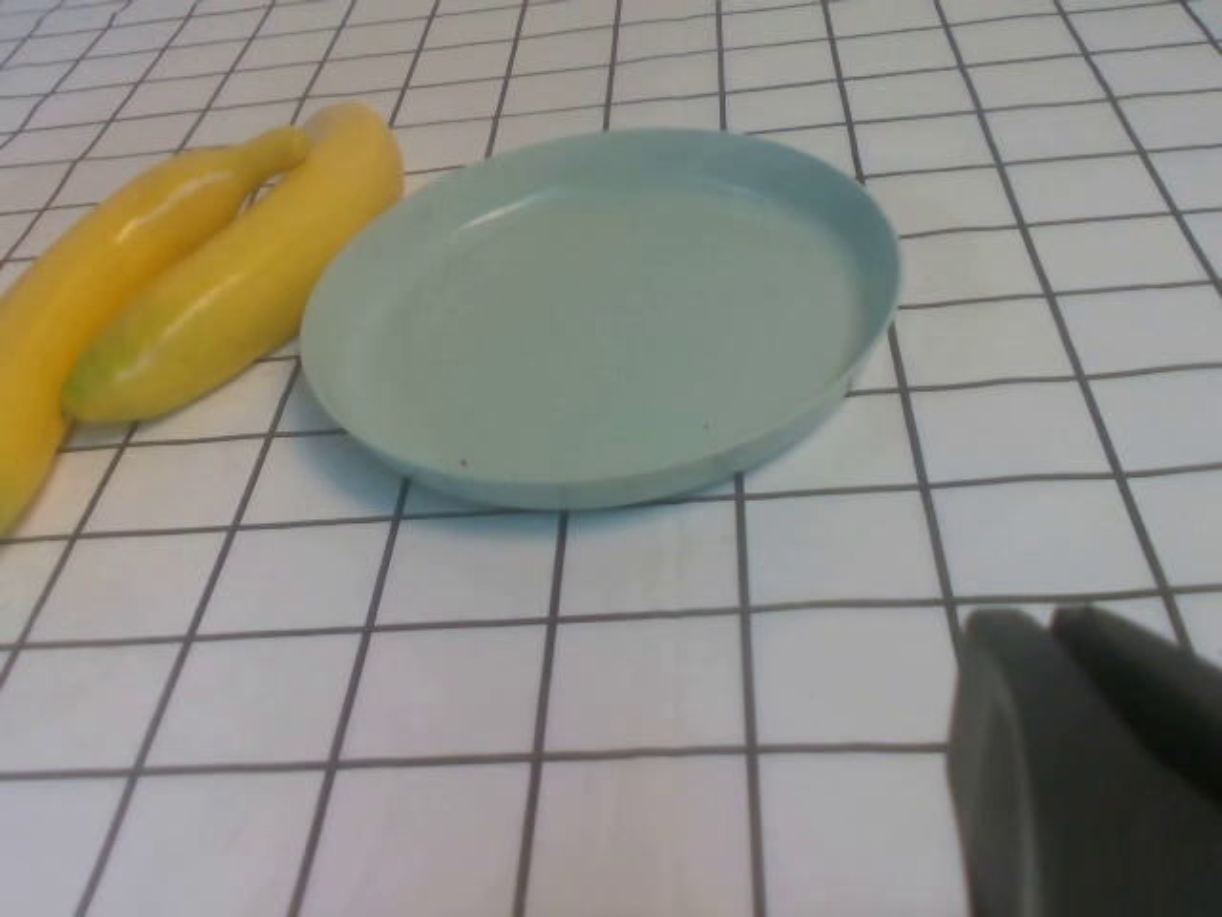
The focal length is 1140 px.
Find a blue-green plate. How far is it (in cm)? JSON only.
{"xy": [611, 308], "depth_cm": 37.8}
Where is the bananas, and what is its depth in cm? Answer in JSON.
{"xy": [231, 258], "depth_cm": 37.3}
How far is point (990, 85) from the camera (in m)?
0.462
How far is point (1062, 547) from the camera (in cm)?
28.7
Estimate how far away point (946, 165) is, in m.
0.422
